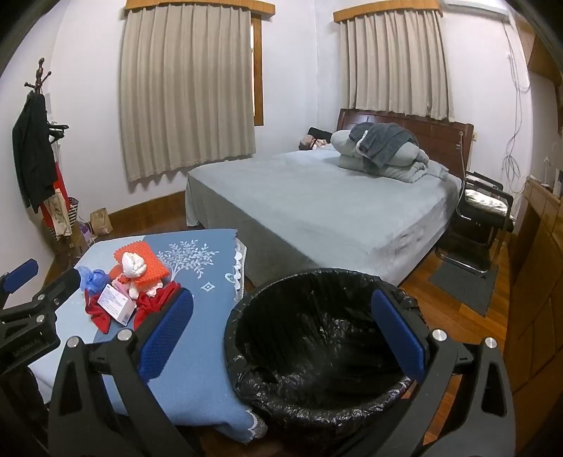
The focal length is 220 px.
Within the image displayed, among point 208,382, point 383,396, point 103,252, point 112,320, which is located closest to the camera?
point 383,396

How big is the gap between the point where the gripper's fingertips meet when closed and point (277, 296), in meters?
0.321

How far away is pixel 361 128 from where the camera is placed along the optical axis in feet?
4.655

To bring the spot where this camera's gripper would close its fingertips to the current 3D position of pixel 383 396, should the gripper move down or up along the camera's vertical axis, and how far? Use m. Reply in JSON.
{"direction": "down", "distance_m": 0.176}

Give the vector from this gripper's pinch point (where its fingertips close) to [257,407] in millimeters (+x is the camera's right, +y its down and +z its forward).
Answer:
(-34, 192, 79)

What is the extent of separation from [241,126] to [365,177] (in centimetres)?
162.5

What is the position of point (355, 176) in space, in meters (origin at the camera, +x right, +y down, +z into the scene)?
(0.508, -0.389, 1.435)

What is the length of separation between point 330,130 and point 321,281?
2.939 metres

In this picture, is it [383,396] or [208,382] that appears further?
[208,382]

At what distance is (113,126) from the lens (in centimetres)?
144.8

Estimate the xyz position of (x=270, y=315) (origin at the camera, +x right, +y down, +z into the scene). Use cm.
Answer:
(-2.7, 17.3, 41.8)

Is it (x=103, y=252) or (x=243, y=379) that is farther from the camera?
(x=103, y=252)

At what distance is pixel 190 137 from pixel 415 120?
2431 millimetres

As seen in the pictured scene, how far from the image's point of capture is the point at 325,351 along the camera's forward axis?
1.389 feet

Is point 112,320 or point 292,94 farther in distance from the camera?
point 292,94

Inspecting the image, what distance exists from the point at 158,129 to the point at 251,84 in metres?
1.183

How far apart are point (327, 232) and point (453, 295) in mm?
952

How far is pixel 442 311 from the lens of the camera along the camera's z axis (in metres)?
0.850

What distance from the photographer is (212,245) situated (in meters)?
0.594

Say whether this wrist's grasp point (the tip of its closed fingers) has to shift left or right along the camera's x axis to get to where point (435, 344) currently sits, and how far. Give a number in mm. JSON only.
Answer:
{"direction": "right", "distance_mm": 59}

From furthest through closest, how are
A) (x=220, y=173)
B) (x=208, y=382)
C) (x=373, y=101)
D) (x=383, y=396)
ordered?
(x=373, y=101) > (x=220, y=173) > (x=208, y=382) > (x=383, y=396)

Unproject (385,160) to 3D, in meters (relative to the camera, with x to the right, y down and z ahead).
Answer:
(0.696, -0.487, 1.304)

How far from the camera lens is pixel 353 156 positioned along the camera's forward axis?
5.200 feet

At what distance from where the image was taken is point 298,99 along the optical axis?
2.651 metres

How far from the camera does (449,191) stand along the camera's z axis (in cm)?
127.1

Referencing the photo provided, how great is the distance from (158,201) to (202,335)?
2.183 metres

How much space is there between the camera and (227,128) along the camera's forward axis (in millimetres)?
2197
